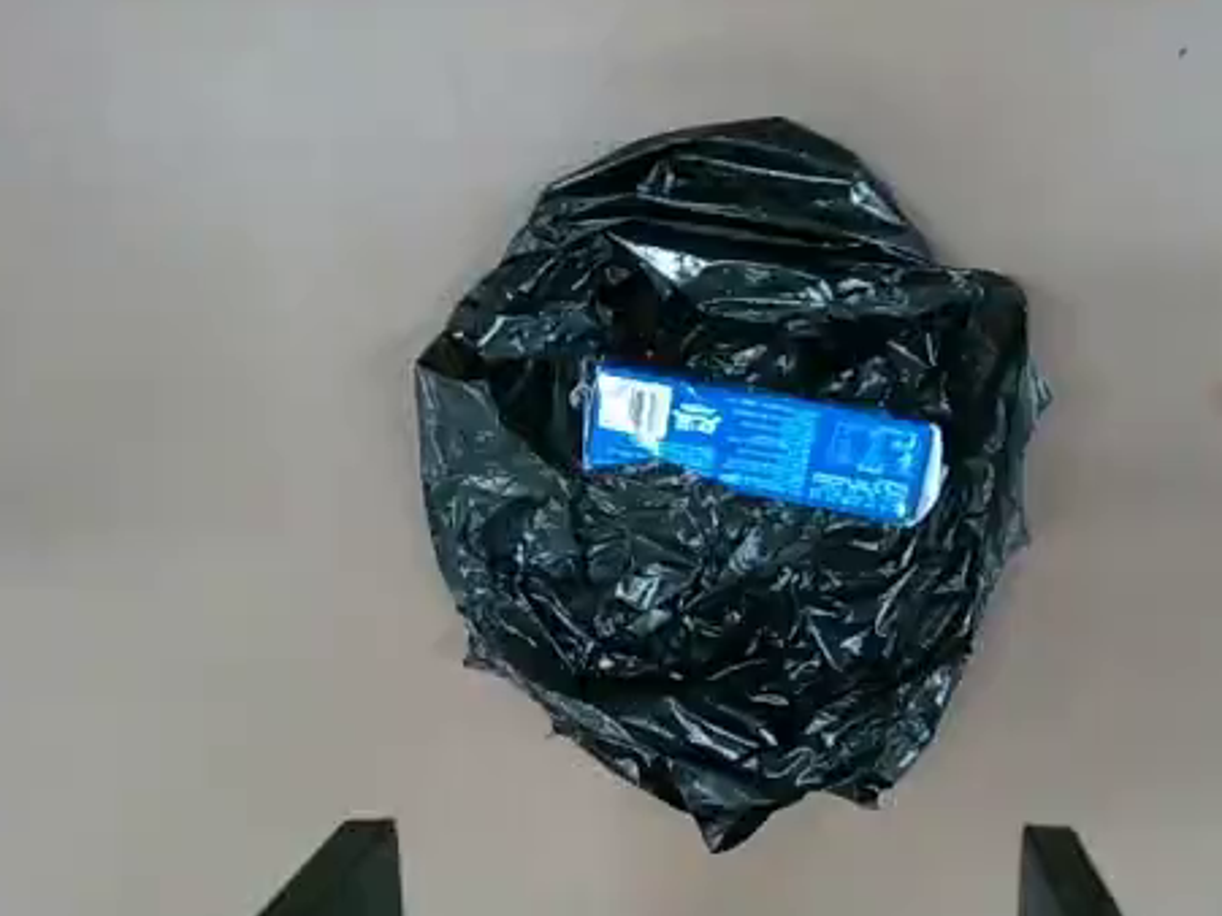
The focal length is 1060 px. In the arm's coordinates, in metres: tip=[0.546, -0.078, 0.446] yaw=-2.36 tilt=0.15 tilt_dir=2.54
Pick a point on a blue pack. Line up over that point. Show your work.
Blue pack: at (760, 440)
Spot straight below the gripper: (746, 395)
Offset right in the image ≈ 0.006 m
Offset up in the image ≈ -0.023 m
Image right, in the arm's axes = (cos(yaw), sin(yaw)) = (cos(-2.36), sin(-2.36)) = (-0.710, -0.704)
Image up, in the arm's axes = (-sin(yaw), cos(yaw)) = (0.704, -0.710)
Move = offset right × image right + offset up × image up = 0.006 × (-0.710, -0.704) + (-0.023) × (0.704, -0.710) = (-0.020, 0.012) m
Target = tip + move = (0.546, -0.078) + (-0.020, 0.012) = (0.526, -0.066) m
Length of the move = √((-0.020)² + 0.012²) = 0.023 m
Lined up before moving (within 0.02 m)? 0.023 ≥ 0.02, so no
